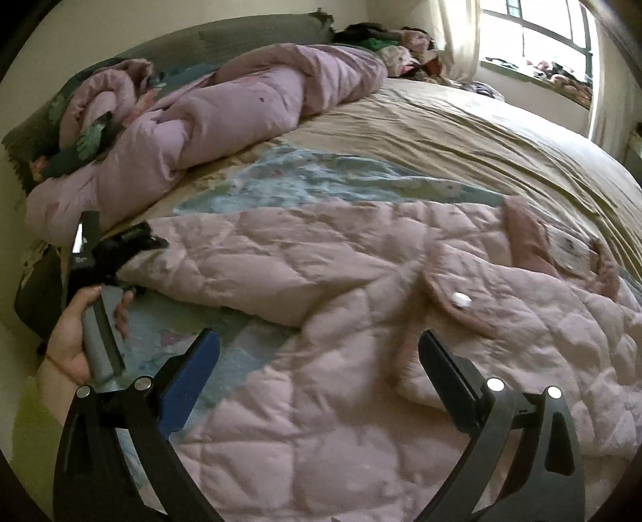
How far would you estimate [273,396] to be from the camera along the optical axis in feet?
0.540

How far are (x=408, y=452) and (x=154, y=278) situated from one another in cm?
34.8

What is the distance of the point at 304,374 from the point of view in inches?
6.96

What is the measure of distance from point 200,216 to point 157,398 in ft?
1.192

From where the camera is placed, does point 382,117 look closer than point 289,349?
No

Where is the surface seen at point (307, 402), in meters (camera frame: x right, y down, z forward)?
(-0.009, 0.102, 0.160)

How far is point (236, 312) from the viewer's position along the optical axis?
0.251 meters

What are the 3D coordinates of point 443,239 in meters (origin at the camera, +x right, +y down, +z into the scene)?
(0.137, -0.026, 0.248)

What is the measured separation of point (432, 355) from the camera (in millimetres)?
94

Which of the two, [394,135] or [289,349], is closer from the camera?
[289,349]

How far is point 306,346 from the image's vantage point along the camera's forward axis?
194mm

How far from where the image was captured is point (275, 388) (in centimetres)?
17.0

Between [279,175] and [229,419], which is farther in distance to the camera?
[279,175]

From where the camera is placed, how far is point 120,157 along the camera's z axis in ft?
1.285

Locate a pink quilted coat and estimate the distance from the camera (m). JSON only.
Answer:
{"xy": [361, 321], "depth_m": 0.203}

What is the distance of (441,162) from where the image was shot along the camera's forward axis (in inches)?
16.39

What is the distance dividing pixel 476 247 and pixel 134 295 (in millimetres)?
473

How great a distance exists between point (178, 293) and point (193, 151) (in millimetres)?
412
